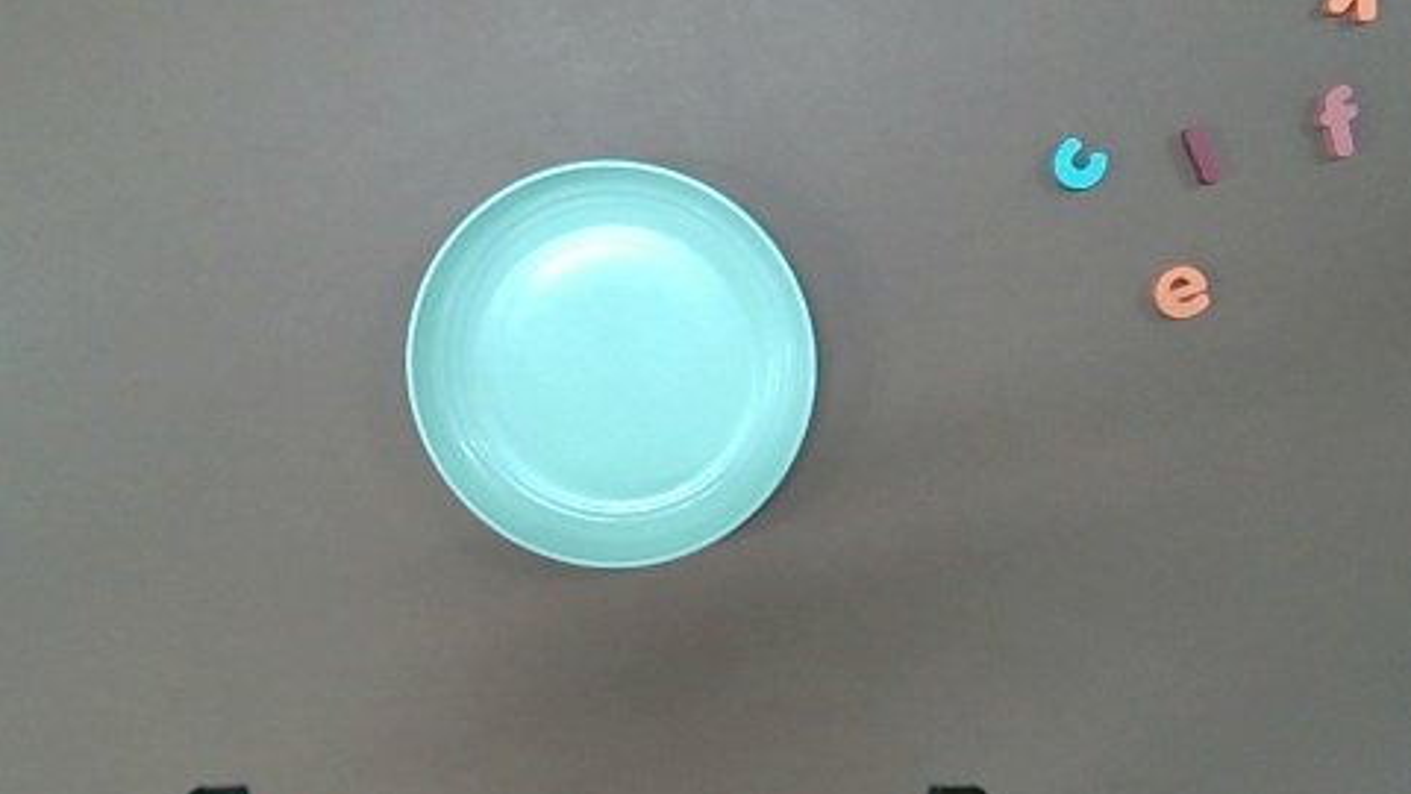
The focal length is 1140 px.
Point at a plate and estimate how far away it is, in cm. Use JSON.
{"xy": [612, 360], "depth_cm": 56.7}
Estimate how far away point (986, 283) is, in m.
0.559
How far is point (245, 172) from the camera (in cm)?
56.7
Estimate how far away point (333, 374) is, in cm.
57.9
